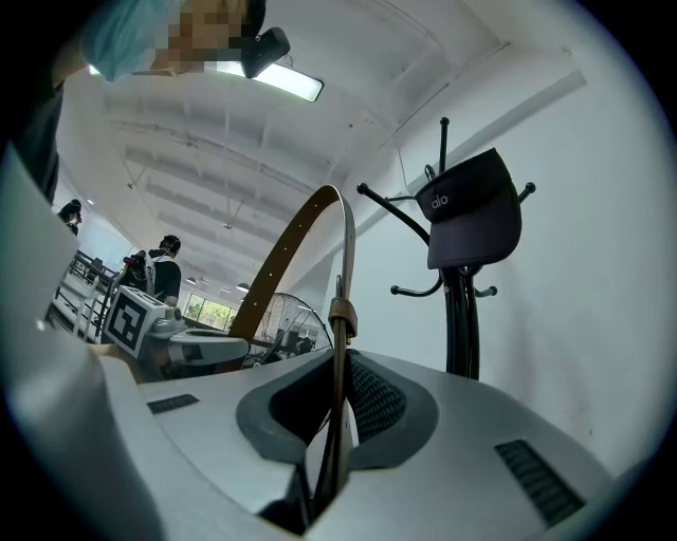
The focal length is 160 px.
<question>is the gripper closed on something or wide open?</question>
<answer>looks closed on a strap</answer>
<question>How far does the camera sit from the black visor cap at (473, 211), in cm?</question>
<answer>15.6 cm</answer>
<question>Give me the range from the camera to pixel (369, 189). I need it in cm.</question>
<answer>27.5 cm</answer>
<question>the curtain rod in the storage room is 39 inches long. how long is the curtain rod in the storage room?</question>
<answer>39 inches</answer>
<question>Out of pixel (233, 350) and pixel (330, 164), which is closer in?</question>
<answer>Pixel (233, 350)</answer>
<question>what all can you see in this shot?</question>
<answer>a brown belt-like strap, a black visor, a coat stand, a white gripper, a device with a square black-and-white marker, a ceiling light and a few people.</answer>
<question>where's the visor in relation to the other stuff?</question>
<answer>it's hanging on the black coat stand.</answer>
